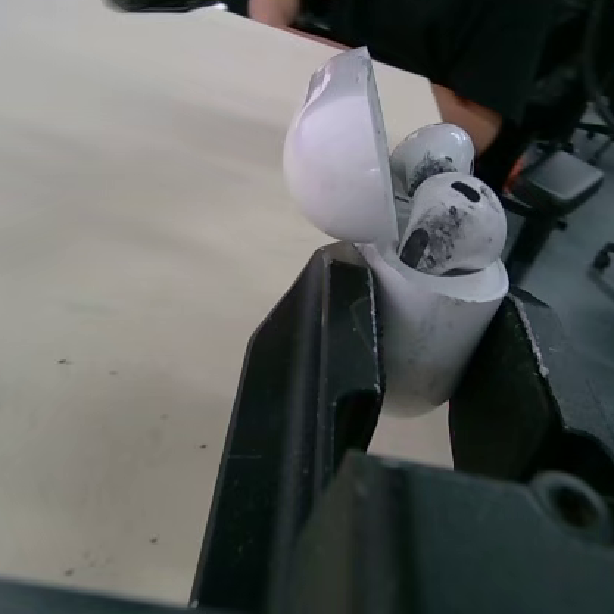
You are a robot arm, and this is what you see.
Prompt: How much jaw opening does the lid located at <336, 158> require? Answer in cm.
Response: 1.3cm.

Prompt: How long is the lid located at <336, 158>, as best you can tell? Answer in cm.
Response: 2.4cm.

